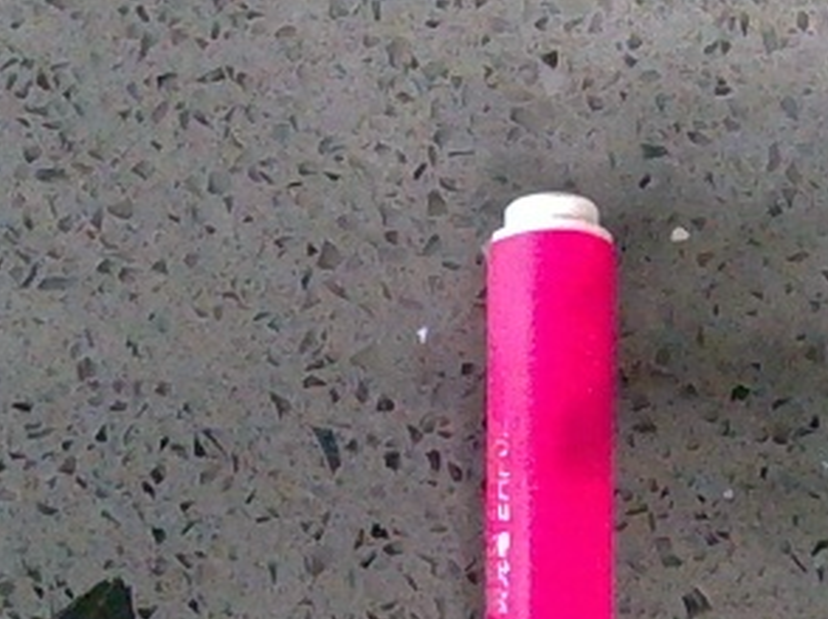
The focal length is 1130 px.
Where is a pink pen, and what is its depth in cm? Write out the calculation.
Pixel: (553, 263)
Opposite edges: (486, 611), (613, 612)
Size in pixels = sqrt((613 - 486)^2 + (612 - 611)^2) = 127 px
Actual size: about 1.5 cm
Distance from the camera = focal length * actual size / size in pixels = 1130 * 1.5 / 127 = 13.3 cm
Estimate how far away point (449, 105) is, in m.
0.15
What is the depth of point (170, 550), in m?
0.14
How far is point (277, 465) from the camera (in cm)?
14.1
